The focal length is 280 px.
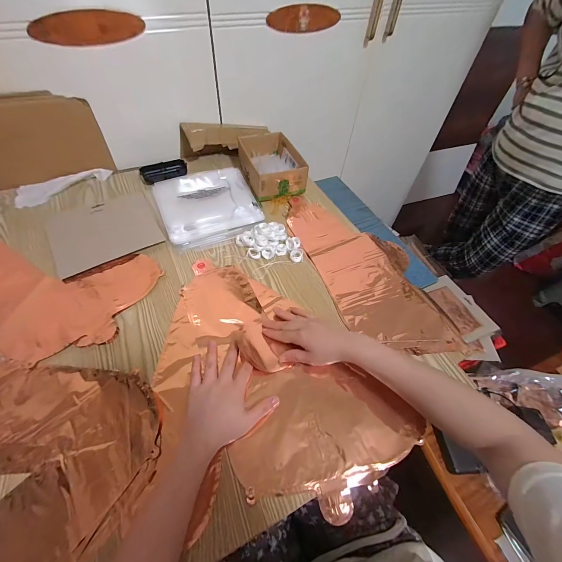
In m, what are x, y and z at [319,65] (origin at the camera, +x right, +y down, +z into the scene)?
(0.115, -0.650, 0.845)

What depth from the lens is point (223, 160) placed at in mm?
770

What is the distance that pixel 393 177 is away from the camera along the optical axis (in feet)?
4.709

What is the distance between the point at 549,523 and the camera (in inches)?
9.35

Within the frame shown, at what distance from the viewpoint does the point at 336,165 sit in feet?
3.529

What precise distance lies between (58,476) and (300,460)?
11.75 inches

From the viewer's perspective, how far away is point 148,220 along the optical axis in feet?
1.992

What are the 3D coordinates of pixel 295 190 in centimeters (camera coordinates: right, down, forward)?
(3.6, -22.2, 68.4)

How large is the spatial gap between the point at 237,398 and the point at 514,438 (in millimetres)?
325

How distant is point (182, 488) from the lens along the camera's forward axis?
31.7 cm

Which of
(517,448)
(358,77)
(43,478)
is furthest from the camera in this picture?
(358,77)

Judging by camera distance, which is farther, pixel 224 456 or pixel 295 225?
pixel 295 225

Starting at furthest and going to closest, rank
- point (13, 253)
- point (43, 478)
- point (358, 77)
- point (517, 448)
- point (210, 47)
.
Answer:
point (358, 77) → point (210, 47) → point (13, 253) → point (43, 478) → point (517, 448)

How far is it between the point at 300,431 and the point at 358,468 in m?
0.085

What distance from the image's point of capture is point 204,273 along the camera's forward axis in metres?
0.540

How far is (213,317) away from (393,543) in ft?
1.470

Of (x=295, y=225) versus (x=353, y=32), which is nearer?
(x=295, y=225)

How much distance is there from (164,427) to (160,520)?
107 millimetres

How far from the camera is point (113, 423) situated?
37.8 cm

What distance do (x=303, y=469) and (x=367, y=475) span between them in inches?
3.23

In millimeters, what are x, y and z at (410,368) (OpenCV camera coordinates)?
(173, 117, 375)

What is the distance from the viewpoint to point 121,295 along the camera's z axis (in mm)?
495

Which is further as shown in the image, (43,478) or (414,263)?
(414,263)
